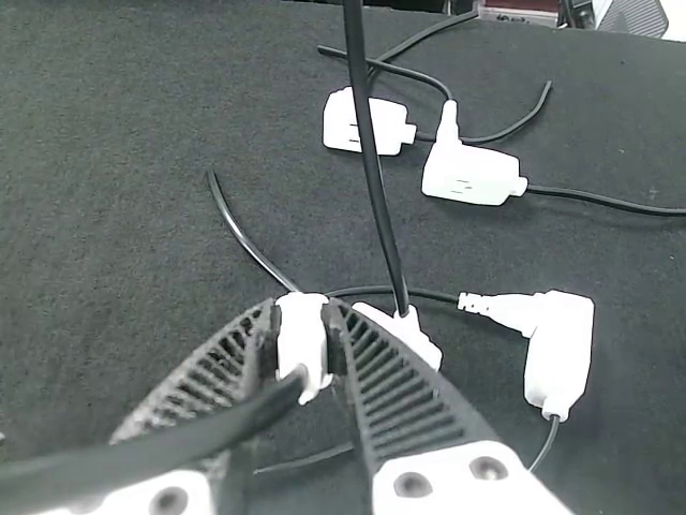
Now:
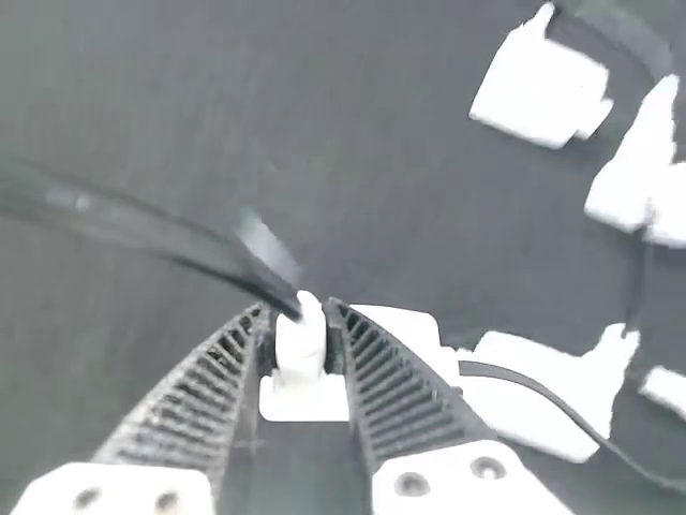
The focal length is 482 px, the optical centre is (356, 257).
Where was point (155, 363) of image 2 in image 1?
[94, 375]
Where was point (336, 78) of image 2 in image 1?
[219, 139]
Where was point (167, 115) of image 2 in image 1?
[87, 189]
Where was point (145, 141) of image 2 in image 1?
[70, 211]
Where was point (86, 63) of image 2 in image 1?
[18, 165]
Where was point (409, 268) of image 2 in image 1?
[296, 261]
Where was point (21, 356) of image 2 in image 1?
out of view
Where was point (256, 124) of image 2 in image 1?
[160, 182]
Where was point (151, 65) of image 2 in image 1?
[71, 157]
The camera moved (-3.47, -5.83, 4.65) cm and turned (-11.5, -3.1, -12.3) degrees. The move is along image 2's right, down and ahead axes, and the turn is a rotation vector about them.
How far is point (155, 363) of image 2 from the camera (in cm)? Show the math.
Match in image 1: (94, 375)
Lens distortion: small
Corrected for the turn = (94, 375) rotated by (11.5, 3.1, 12.3) degrees = (123, 222)
Parallax in y = 222 - 363 = -141 px
Pixels from centre = 222 - 257 = -35 px
Depth = (focal length · move down - pixels from centre · move ahead) / parallax = (482 · (-5.83) - (-35) · 4.65) / (-141) = (-2810.06 - (-162.75)) / (-141) = -2647.31 / (-141) = 18.8 cm
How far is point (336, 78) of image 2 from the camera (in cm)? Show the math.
Match in image 1: (219, 139)
Lens distortion: small
Corrected for the turn = (219, 139) rotated by (11.5, 3.1, 12.3) degrees = (278, 6)
Parallax in y = 6 - 78 = -72 px
Pixels from centre = 6 - 257 = -251 px
Depth = (focal length · move down - pixels from centre · move ahead) / parallax = (482 · (-5.83) - (-251) · 4.65) / (-72) = (-2810.06 - (-1167.15)) / (-72) = -1642.91 / (-72) = 22.8 cm
